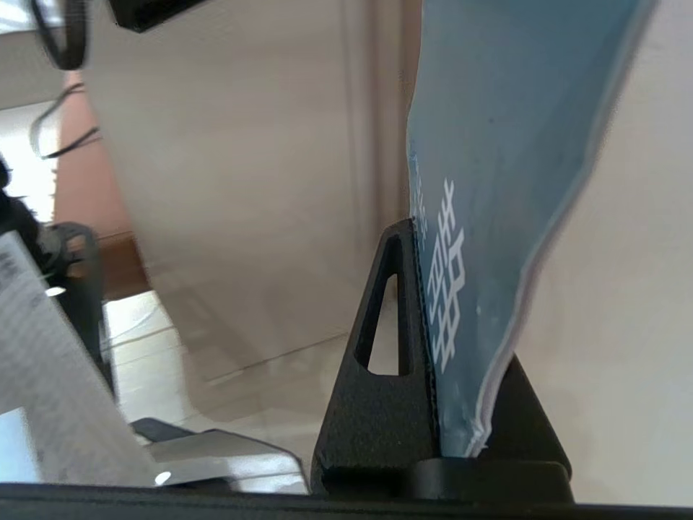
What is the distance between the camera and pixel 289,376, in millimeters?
1058 mm
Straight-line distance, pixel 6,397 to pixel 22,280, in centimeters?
7.6 cm
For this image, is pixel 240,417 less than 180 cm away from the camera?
Yep
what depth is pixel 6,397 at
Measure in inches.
11.2 in
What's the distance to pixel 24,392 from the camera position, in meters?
0.303 m
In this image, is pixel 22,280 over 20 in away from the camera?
Nope
